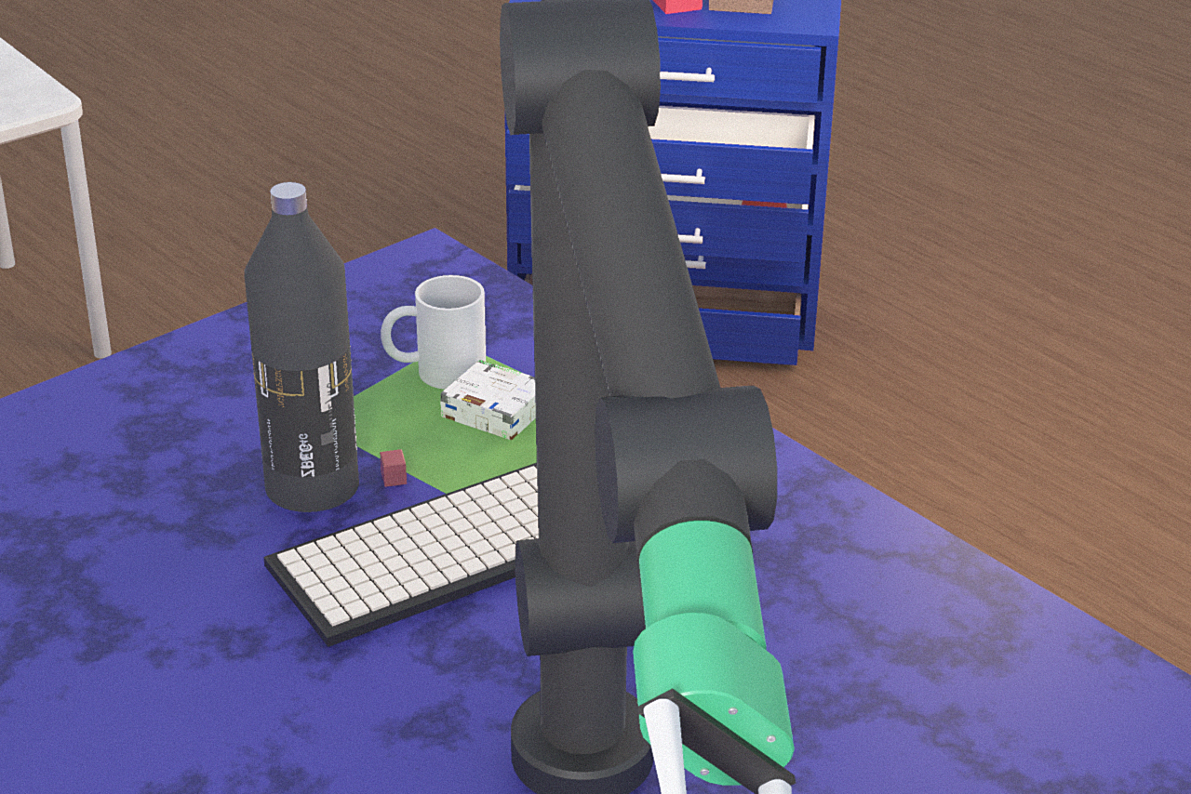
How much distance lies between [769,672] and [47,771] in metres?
0.74

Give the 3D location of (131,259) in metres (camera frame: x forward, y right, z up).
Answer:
(3.700, -0.841, 0.249)

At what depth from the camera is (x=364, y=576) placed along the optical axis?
1780 mm

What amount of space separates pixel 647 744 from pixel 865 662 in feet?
0.77

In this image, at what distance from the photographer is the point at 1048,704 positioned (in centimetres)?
167.6

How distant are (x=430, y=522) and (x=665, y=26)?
4.982 feet

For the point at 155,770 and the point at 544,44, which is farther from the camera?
the point at 155,770

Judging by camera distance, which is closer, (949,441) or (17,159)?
(949,441)

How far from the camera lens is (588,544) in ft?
4.81

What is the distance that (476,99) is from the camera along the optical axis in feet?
14.06

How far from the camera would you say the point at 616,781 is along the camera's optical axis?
1.56m

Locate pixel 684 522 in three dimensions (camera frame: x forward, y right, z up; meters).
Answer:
(1.136, 0.049, -0.070)

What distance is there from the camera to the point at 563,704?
1548 millimetres

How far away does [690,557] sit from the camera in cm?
111.8

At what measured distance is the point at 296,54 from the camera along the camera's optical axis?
14.662 feet

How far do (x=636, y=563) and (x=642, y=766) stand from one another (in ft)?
0.61

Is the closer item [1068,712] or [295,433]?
[1068,712]
